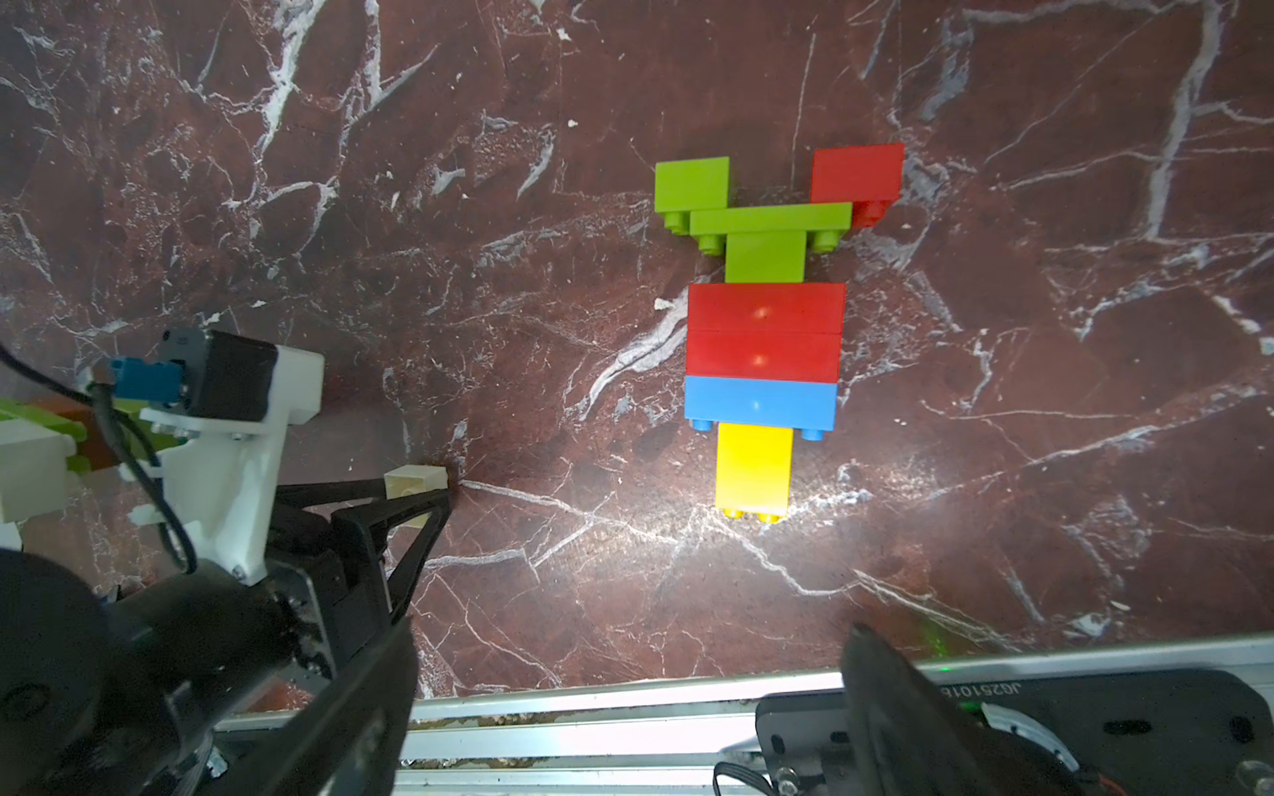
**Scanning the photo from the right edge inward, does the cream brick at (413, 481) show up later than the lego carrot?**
yes

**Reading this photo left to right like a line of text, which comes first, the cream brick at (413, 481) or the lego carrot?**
the cream brick

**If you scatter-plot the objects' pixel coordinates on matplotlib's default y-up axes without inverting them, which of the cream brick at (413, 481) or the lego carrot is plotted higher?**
the cream brick

